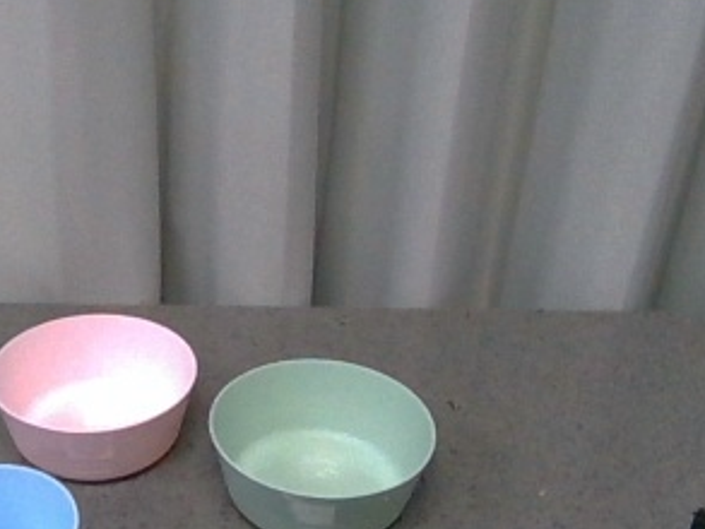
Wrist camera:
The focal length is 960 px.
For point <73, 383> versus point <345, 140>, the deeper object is point <345, 140>.
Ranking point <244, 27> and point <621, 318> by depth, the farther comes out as point <621, 318>.
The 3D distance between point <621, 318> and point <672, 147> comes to 13.0 cm.
